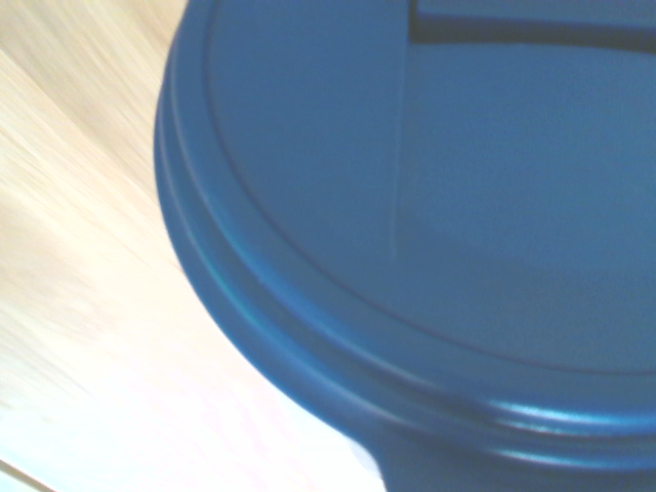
The range from the camera to point (74, 249) is 14.2 inches.
The distance between the lens and point (99, 306) is 15.1 inches.
Between point (30, 182) and point (142, 455), the more distant from the lens is point (142, 455).
